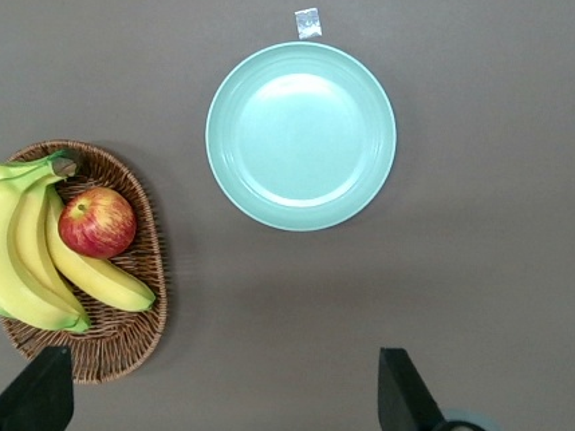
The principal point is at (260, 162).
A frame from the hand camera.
<question>What is the position of the small tag relative to the gripper's fingertip point, as x, y, z in inches with camera axes x right, y down, z forward?</question>
<answer>(2.4, -8.5, 15.1)</answer>
